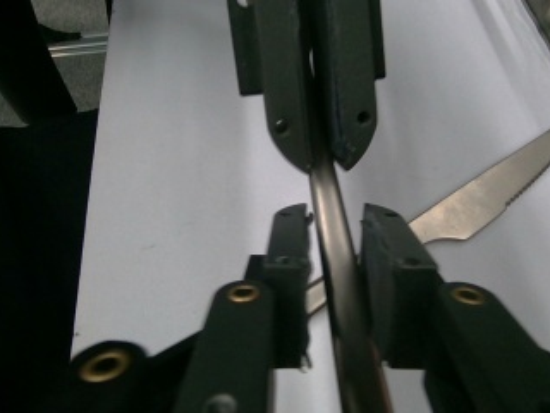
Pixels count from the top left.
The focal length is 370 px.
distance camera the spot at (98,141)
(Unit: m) Depth: 0.197 m.
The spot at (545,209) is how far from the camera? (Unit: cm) Depth: 16.4 cm.
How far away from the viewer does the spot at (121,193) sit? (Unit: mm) 183 mm from the camera.
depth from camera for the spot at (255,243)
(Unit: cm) That's 16.7 cm.
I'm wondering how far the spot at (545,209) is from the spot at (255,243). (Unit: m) About 0.134 m.
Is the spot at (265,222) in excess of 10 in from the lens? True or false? False.
